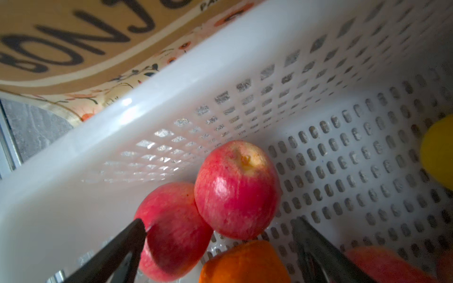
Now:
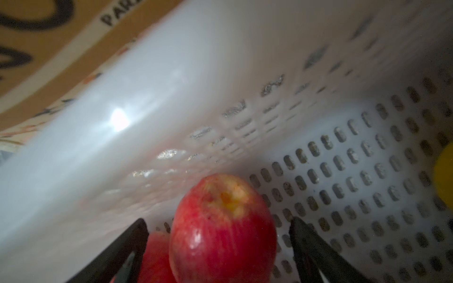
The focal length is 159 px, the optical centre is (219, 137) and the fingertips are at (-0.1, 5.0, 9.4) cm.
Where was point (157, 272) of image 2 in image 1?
[182, 208]
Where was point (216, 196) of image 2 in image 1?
[237, 156]
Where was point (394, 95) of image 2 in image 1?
[392, 87]
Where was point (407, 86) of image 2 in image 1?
[403, 80]
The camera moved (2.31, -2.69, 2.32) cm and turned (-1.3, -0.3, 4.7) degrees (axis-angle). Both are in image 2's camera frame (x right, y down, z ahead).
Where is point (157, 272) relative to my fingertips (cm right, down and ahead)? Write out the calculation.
Same point in image 1: (182, 208)
Lens distortion: small
With the camera's turn undone = (182, 208) rotated by (1.3, 0.3, -4.7) degrees = (189, 206)
Disparity in y = 206 - 272 = -66 px
Pixels from centre = 206 - 137 = 69 px
Depth = (focal length · move down - pixels from centre · move ahead) / disparity = (159 · (-2.69) - 69 · 2.32) / (-66) = (-427.71 - 160.08) / (-66) = -587.79 / (-66) = 8.9 cm
Right of the camera ≈ -3.5 cm
Down from the camera ≈ 7.1 cm
Offset = (right, down, depth) - fingertips = (-3.5, 7.1, 8.9) - (-0.1, 5.0, 9.4) = (-3.4, 2.1, -0.5) cm
Is that point where the fingertips would close? maybe
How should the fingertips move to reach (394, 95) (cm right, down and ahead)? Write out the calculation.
Same point in image 1: (392, 87)
Lens distortion: small
With the camera's turn undone = (392, 87) rotated by (1.3, 0.3, -4.7) degrees = (390, 68)
Disparity in y = 68 - 95 = -27 px
Pixels from centre = 68 - 137 = -69 px
Depth = (focal length · move down - pixels from centre · move ahead) / disparity = (159 · (-2.69) - (-69) · 2.32) / (-27) = (-427.71 - (-160.08)) / (-27) = -267.63 / (-27) = 9.9 cm
Right of the camera ≈ 11.0 cm
Down from the camera ≈ -2.4 cm
Offset = (right, down, depth) - fingertips = (11.0, -2.4, 9.9) - (-0.1, 5.0, 9.4) = (11.1, -7.4, 0.5) cm
Is that point where the fingertips would close? no
